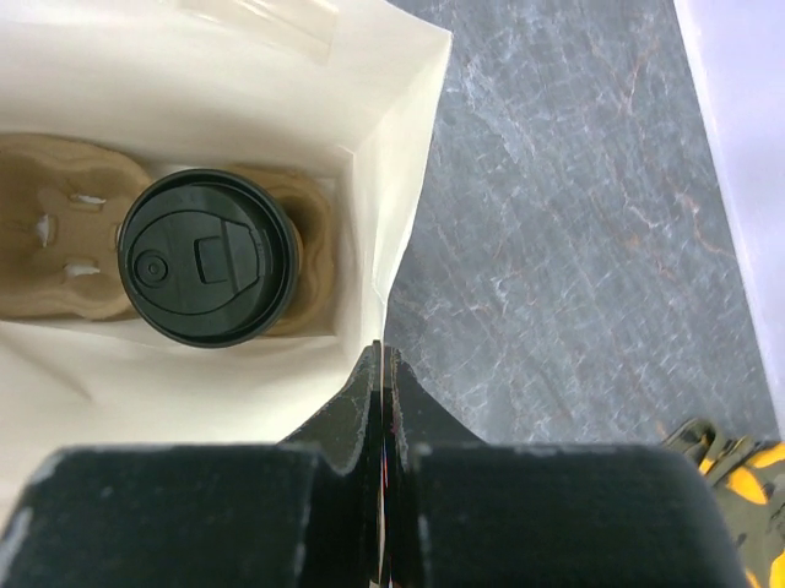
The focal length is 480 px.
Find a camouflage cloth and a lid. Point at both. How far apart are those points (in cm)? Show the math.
Camouflage cloth: at (742, 471), depth ~ 46.0 cm
Lid: at (209, 244), depth ~ 22.4 cm
Offset in the image plane ~ 47.0 cm
Depth offset = 46.0 - 22.4 = 23.6 cm
Distance = sqrt(offset in the image plane**2 + depth offset**2) = sqrt(47.0**2 + 23.6**2) = 52.6 cm
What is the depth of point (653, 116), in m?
0.492
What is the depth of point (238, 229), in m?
0.225
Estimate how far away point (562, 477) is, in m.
0.032
